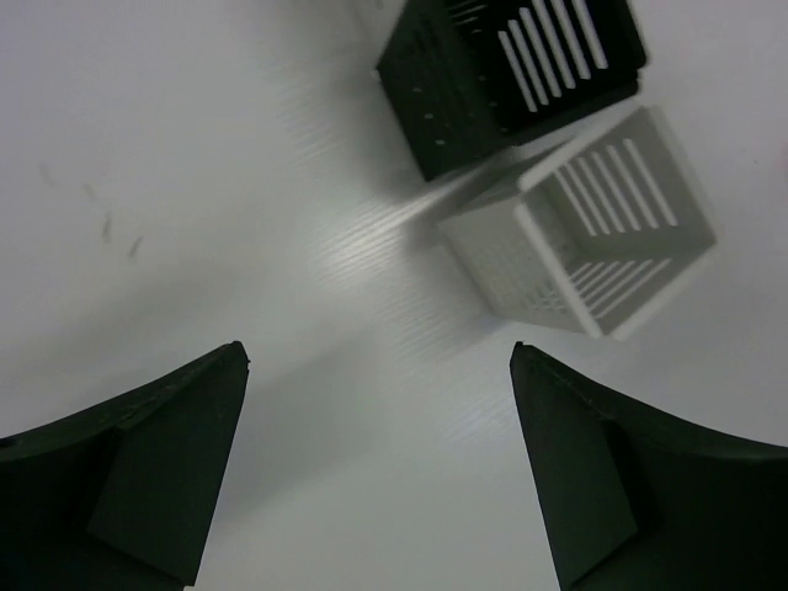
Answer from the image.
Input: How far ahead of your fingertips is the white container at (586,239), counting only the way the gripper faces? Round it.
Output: 0.14m
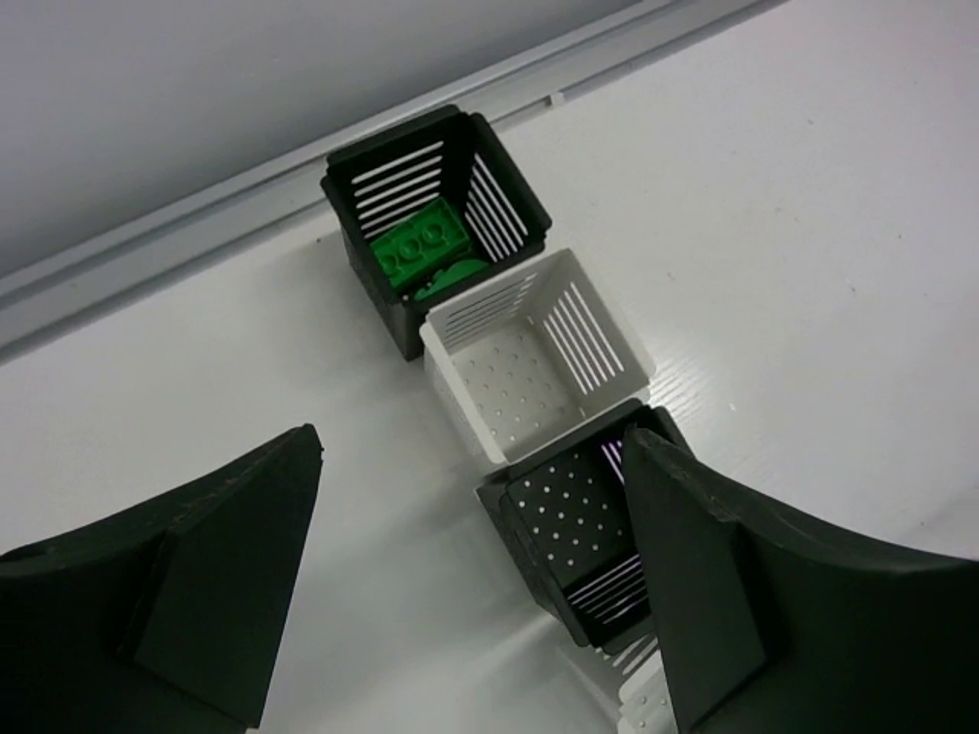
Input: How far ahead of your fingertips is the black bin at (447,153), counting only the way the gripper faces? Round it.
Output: 0.20m
